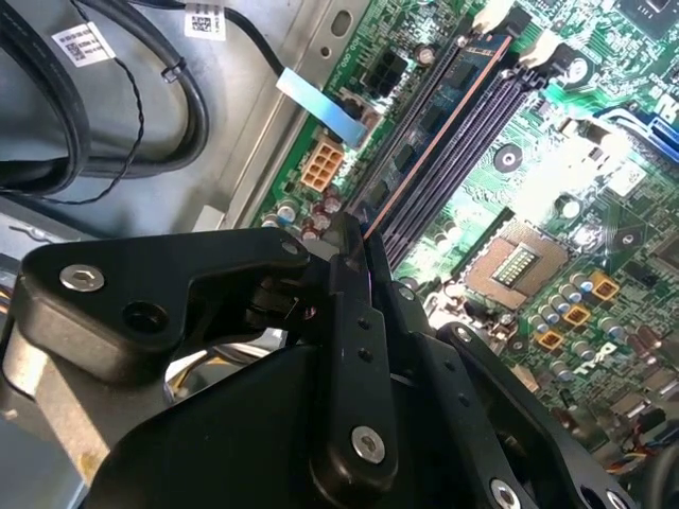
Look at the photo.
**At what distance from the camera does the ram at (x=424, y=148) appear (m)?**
0.151 meters.

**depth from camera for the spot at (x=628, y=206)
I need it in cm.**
18.6 centimeters.

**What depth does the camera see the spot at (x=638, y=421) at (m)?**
0.229 meters.

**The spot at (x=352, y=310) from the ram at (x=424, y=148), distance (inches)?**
3.1 inches.

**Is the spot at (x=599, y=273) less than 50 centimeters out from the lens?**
Yes.

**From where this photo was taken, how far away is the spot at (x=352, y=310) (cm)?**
9.6 centimeters.

